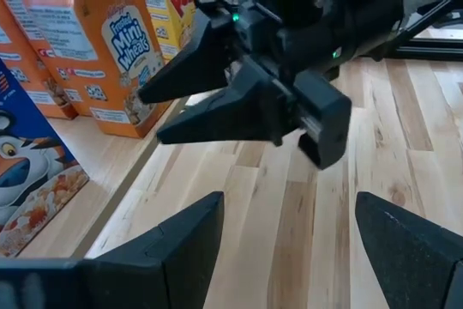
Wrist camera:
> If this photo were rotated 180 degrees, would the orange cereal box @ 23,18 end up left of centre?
No
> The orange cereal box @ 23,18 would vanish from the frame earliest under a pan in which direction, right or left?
Right
